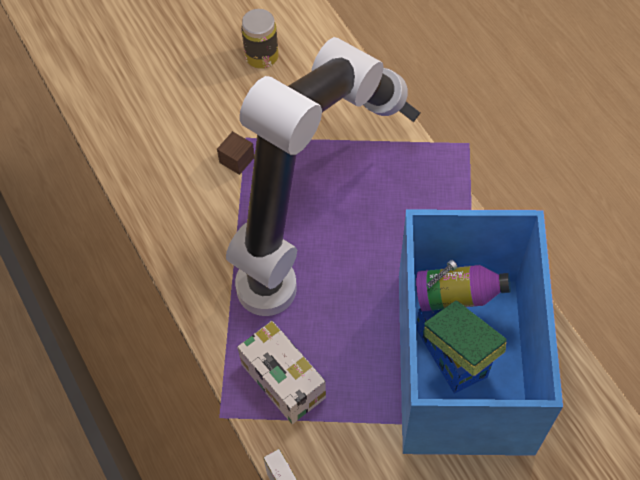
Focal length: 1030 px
**Question:** Can you tell if the point at x=434, y=430 is more than 3m away from the camera? Format: JSON
**Answer:** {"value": false}

**Question:** Check whether the distance from the camera to the point at x=471, y=72 exceeds 4m. Format: JSON
**Answer:** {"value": false}

**Question:** How far does the point at x=617, y=204 lie from the point of view of this shot, in m? No need to be exact. Format: JSON
**Answer:** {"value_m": 2.4}

**Question:** Please tell me the depth of the box seen at x=282, y=372 as seen from the camera. In m, please. No need to be exact. Format: JSON
**Answer:** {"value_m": 1.5}

**Question:** I want to know how far the jar seen at x=259, y=38 is from the camera. In m, please. No need to be exact. Format: JSON
**Answer:** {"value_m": 1.8}

**Question:** Depth check: is the point at x=186, y=332 in front of the point at x=433, y=409 from the camera's point of view? Format: JSON
**Answer:** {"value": false}

